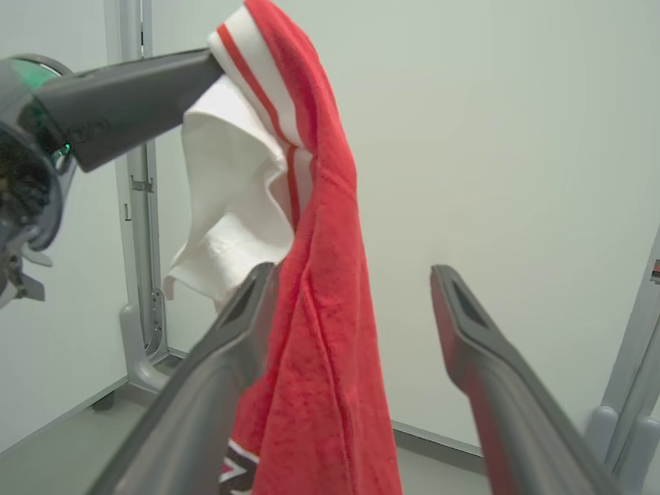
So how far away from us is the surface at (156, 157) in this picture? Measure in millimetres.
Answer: Around 849 mm.
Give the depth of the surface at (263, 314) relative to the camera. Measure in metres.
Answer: Around 0.097 m.
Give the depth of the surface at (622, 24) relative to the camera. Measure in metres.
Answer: Around 0.500 m.
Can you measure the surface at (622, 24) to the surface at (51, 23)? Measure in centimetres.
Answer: Around 84.8 cm.
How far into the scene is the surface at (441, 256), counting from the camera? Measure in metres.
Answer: Around 0.672 m.
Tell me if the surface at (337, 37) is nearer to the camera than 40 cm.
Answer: No.
